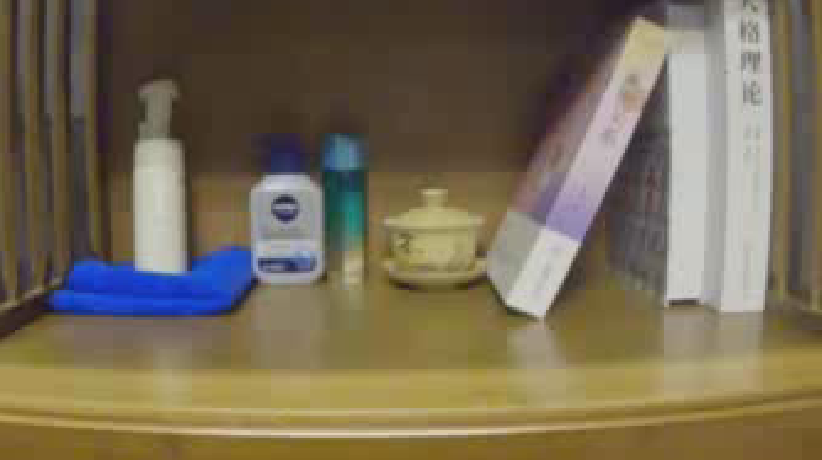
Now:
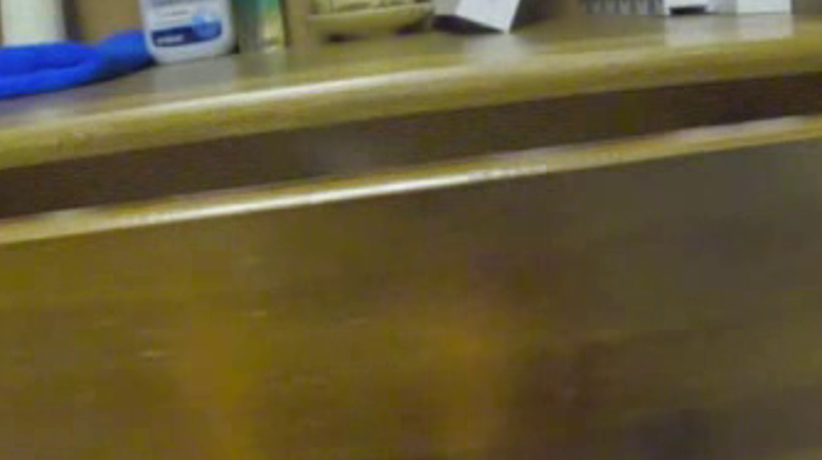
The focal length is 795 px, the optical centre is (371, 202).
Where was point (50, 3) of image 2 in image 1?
[176, 222]
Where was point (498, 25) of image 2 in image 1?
[537, 313]
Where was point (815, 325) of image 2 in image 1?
out of view
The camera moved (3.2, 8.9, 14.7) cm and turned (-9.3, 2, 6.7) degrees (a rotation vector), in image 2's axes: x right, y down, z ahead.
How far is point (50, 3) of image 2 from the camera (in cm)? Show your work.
Match in image 1: (176, 222)
Lens distortion: too large to triangulate
Depth by eye ≈ 51.1 cm
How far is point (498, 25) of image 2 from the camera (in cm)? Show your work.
Match in image 1: (537, 313)
Lens distortion: too large to triangulate
Depth by eye ≈ 39.2 cm
